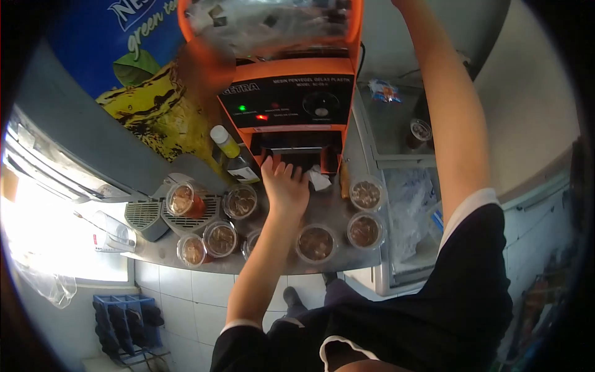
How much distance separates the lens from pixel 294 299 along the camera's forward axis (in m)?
1.117

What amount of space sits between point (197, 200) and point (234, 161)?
143mm

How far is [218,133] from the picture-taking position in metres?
0.320

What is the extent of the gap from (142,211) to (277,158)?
20.46 inches

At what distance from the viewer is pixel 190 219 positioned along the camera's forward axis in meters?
0.487

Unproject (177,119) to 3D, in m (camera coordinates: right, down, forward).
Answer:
(-0.188, -0.104, 0.246)

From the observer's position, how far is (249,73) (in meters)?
0.230

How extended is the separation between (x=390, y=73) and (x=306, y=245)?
83.4 cm

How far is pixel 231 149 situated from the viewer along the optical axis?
37.0 cm

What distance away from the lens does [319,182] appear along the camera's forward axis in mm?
535

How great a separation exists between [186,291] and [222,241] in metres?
1.308

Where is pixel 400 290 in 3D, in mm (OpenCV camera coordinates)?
(322, 326, 460)

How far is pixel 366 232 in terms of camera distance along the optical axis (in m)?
0.416

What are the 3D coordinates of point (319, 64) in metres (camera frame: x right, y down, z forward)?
(0.031, -0.161, 0.218)

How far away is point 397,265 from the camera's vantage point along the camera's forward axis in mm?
513

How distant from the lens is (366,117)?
2.211ft

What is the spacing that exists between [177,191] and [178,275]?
1308 mm
